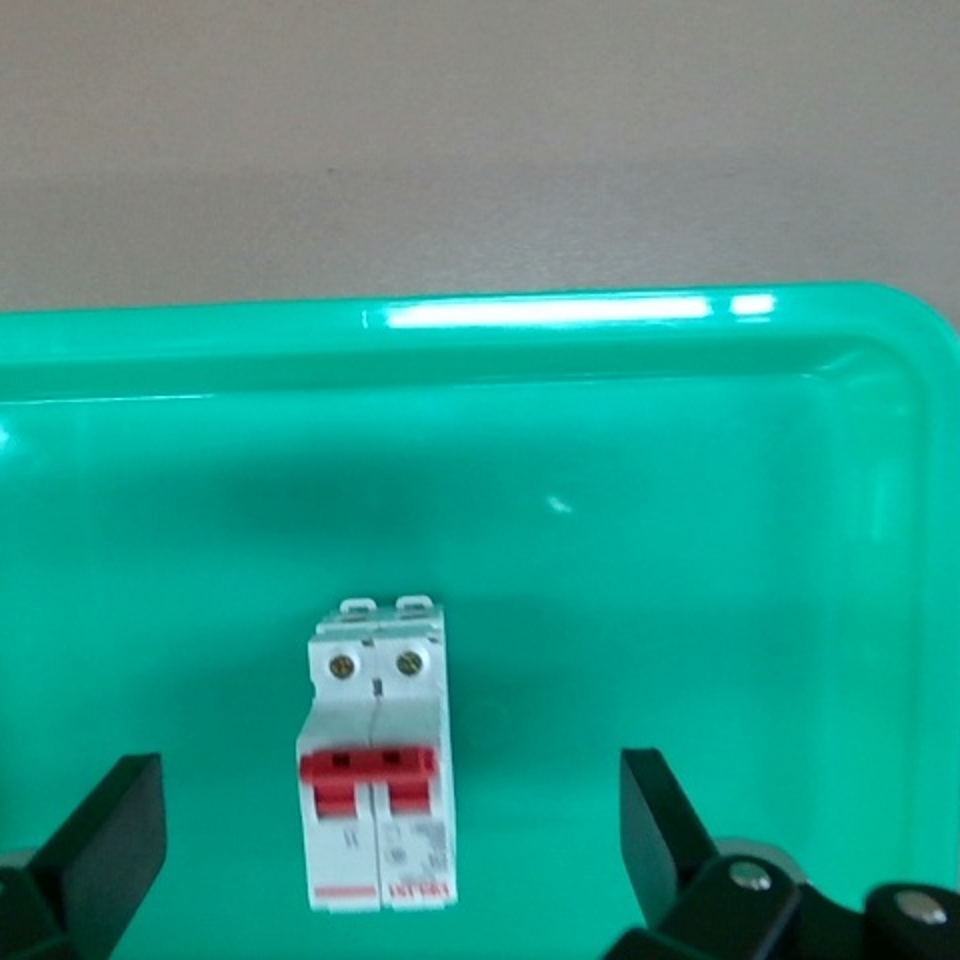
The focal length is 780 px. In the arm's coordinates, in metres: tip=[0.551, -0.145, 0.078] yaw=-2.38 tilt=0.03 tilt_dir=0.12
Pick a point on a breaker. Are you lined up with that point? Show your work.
Breaker: pixel (377, 773)
Going straight down, the gripper lands at: (401, 705)
Gap right in the image ≈ -0.005 m
Gap up in the image ≈ -0.011 m
Image right, in the arm's axes = (cos(yaw), sin(yaw)) = (cos(-2.38), sin(-2.38)) = (-0.724, -0.690)
Image up, in the arm's axes = (-sin(yaw), cos(yaw)) = (0.690, -0.724)
Move = gap right × image right + gap up × image up = -0.005 × (-0.724, -0.690) + (-0.011) × (0.690, -0.724) = (-0.004, 0.011) m
Goal = tip + move = (0.551, -0.145) + (-0.004, 0.011) = (0.547, -0.134) m
Distance to move = √((-0.004)² + 0.011²) = 0.012 m
Lined up (within 0.02 m)? 0.012 < 0.02, so yes
